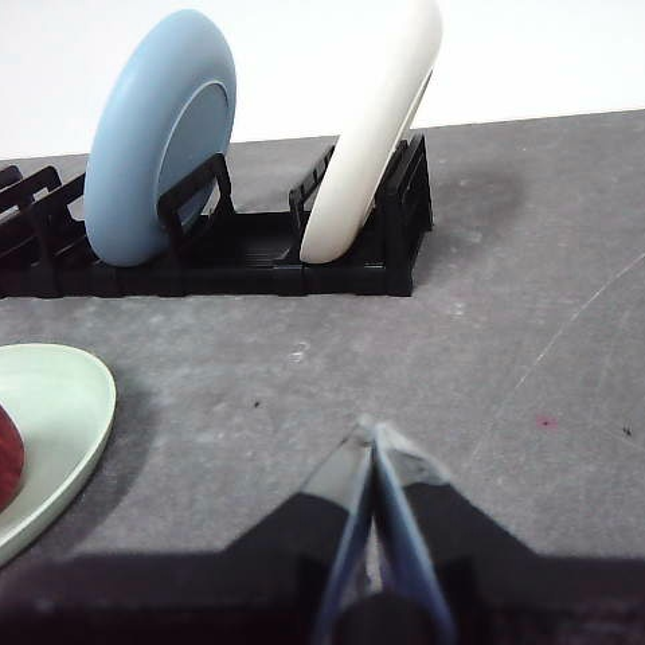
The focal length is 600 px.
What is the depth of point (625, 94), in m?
0.691
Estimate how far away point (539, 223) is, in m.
0.487
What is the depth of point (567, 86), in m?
0.699
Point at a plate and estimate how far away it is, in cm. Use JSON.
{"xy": [168, 113], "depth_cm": 38.9}
